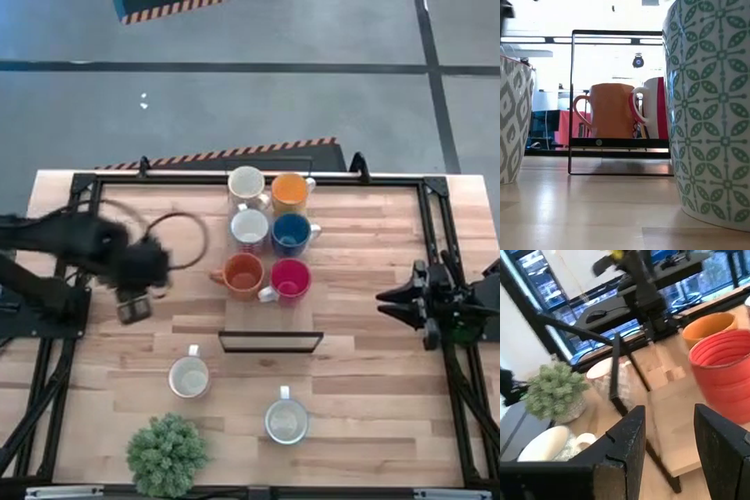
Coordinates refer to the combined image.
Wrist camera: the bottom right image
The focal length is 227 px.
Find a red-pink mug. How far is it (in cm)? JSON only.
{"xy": [730, 375], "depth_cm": 24.5}
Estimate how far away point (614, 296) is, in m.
1.375
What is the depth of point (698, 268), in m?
1.001
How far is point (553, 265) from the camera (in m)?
3.070
